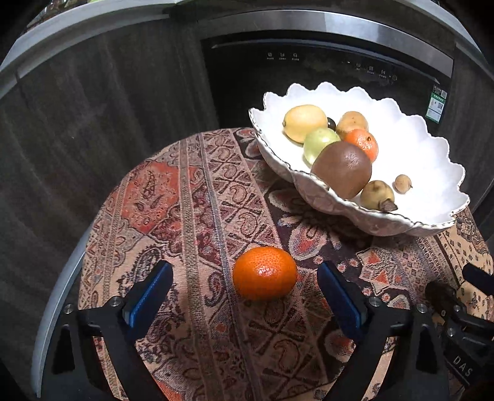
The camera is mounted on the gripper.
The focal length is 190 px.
Prompt: I'm about to grab the tangerine @ (265, 273). How wide is it in cm? Leave out the unit.
Response: 4.4

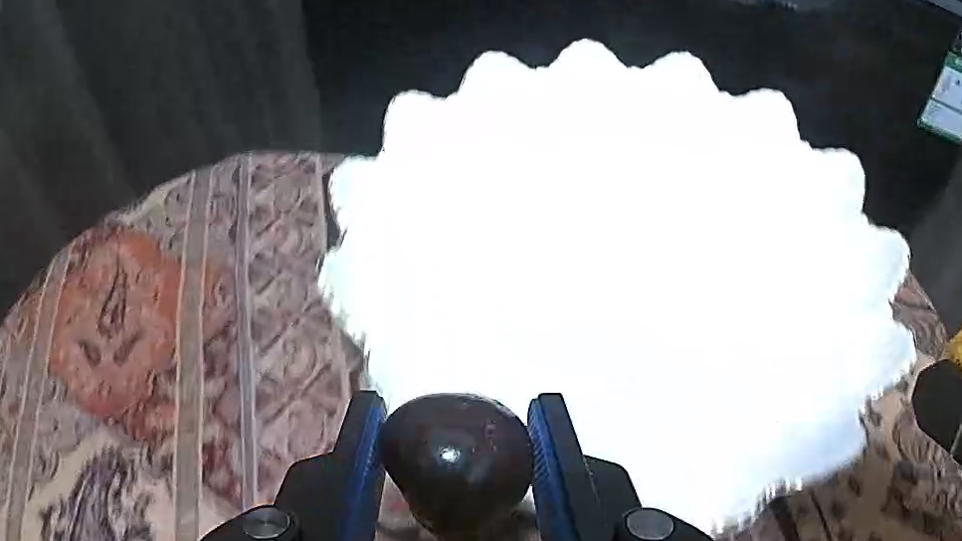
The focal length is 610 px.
Prompt: I'm about to grab the small dark round fruit. How wide is it in cm? Leave out the unit.
Response: 2.6

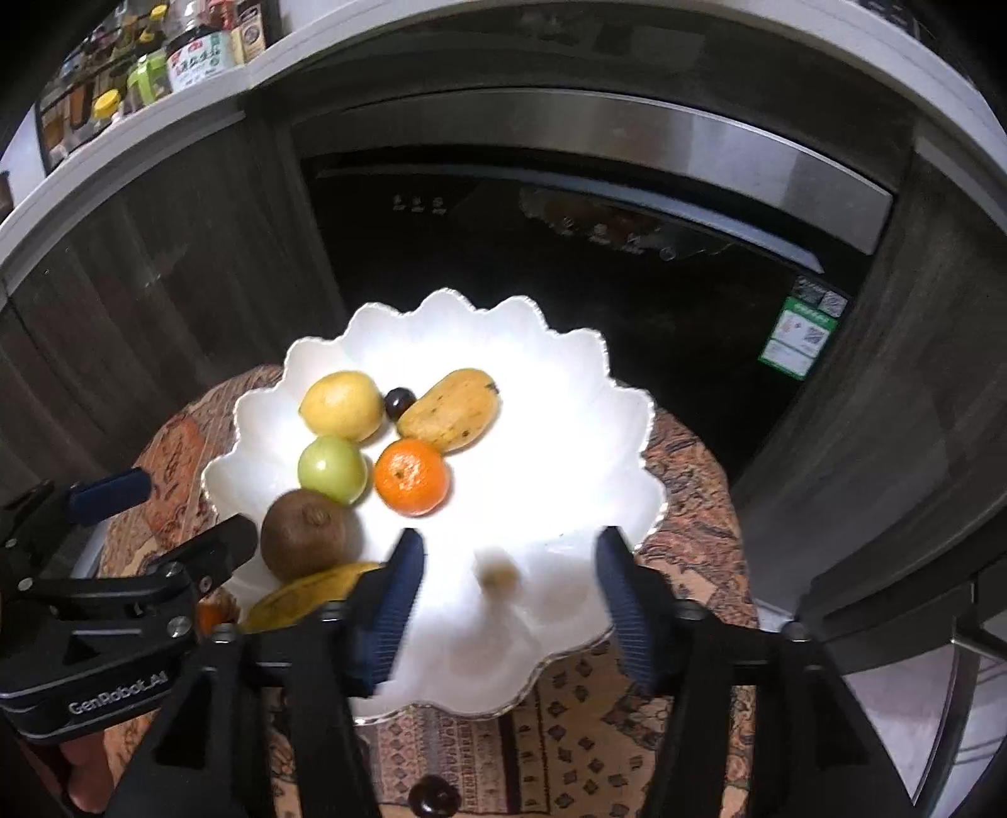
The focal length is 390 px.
Prompt: I'm about to grab the orange @ (410, 470). How wide is it in cm? Leave out the unit.
Response: 4.7

